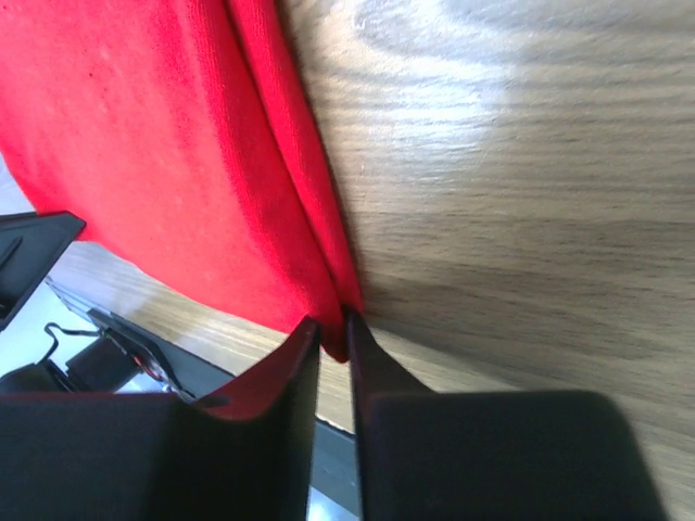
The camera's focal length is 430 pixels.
(1) Guess how far the surface at [383, 231] is from the lens. (Unit: centimeters) Round it.
Solution: Estimated at 12cm.
(2) Please tell me the depth of the surface at [163, 181] as seen from the camera. (Unit: centimeters) Round it.
Solution: The camera is 16cm from the surface at [163, 181].
(3) At what distance from the camera does the surface at [430, 130] appear? (Unit: centimeters) Round it.
Solution: It's 9cm away.
(4) So how far is the surface at [430, 130] from the surface at [163, 181]? (Unit: centimeters) Round it.
Solution: My estimate is 11cm.
(5) what depth is the surface at [420, 151] at
(Unit: centimeters) Round it.
Solution: Roughly 9cm.
(6) What distance is there between the surface at [330, 71] and the surface at [383, 231]? (Unit: centimeters) Round it.
Solution: About 4cm, straight-line.
